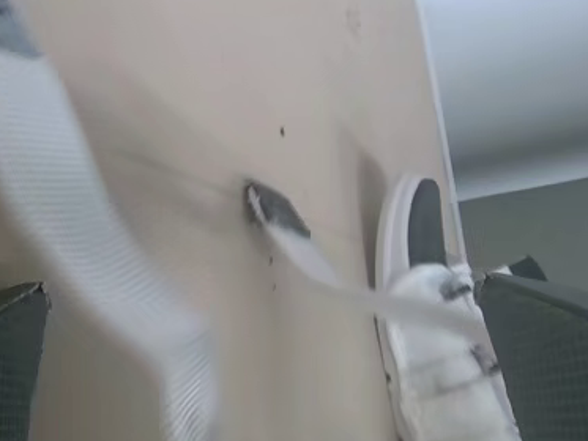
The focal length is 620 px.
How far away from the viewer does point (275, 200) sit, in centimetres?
18

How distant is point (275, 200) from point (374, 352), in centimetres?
13

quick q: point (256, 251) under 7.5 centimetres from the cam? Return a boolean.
False

